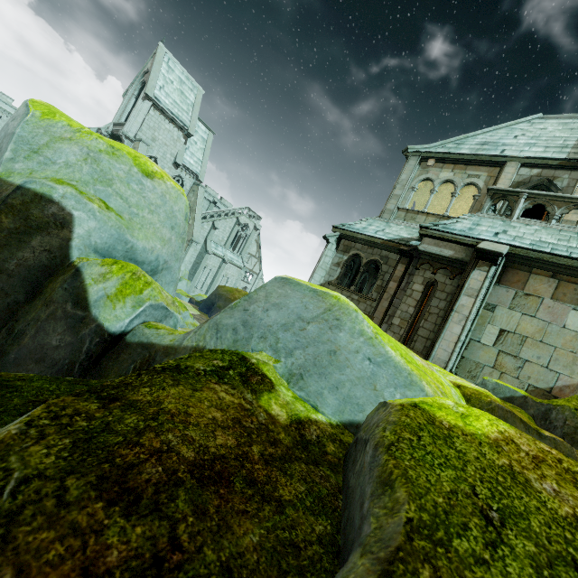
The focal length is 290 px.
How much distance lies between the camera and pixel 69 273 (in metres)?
2.92

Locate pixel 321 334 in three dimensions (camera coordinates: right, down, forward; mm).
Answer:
(258, 366, 2322)

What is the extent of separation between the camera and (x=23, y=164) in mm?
2977

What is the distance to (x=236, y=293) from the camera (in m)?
27.8

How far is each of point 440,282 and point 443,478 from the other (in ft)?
33.7

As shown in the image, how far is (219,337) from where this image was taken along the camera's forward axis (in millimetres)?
2576

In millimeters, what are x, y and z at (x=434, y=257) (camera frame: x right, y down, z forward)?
(5134, -1097, 10172)

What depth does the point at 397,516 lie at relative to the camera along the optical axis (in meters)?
0.70

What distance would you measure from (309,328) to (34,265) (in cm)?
277

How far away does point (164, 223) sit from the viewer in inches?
163

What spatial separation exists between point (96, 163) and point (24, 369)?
229cm

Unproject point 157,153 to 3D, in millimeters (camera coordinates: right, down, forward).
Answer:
(-13150, -13512, 28922)

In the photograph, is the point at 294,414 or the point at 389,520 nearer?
the point at 389,520

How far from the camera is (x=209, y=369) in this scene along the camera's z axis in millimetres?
1752

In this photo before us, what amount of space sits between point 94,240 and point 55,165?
842 mm

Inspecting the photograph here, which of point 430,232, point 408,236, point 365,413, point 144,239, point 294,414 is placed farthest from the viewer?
point 408,236

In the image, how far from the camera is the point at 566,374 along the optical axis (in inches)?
301

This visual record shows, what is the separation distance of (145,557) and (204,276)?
38.7 m

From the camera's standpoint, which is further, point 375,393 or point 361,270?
point 361,270

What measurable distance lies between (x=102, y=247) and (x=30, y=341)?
4.02ft

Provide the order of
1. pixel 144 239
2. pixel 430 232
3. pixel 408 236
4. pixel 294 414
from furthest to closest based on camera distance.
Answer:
1. pixel 408 236
2. pixel 430 232
3. pixel 144 239
4. pixel 294 414

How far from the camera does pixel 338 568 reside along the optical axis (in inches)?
33.4

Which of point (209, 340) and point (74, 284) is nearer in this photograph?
point (209, 340)
